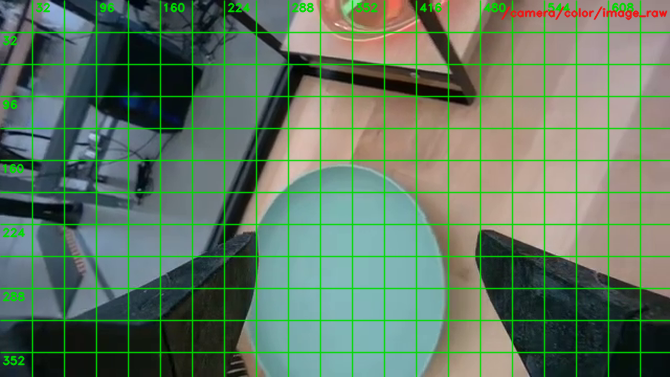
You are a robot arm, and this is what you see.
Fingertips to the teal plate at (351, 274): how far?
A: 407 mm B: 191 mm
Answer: B
